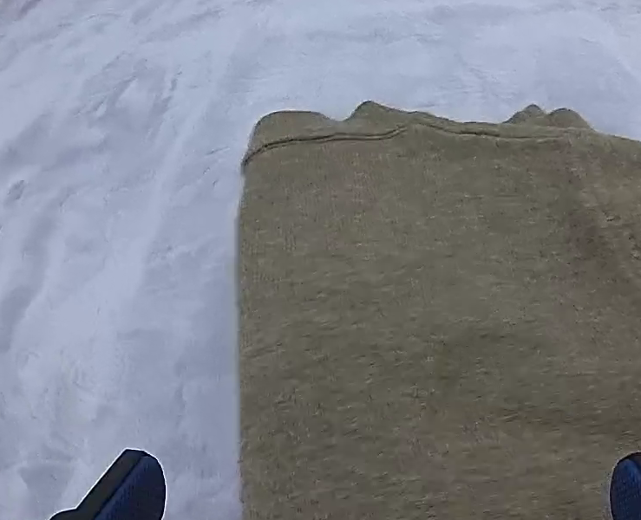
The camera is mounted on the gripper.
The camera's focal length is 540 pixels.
[request] At which pixel can you see a lilac bed blanket, and how far away, in millimetres? Answer "NOT_FOUND" if you can't see it.
[reply] [33, 230], 266 millimetres
[request] Compare pixel [173, 121] with pixel [461, 336]: which one is closer to the camera?
[reply] pixel [461, 336]
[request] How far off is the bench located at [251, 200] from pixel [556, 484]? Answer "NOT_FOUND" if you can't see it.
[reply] NOT_FOUND
[request] What distance is the folded olive-brown knit sweater located at [467, 360] from the camera at? Answer "NOT_FOUND" if you can't see it.
[reply] 158 millimetres
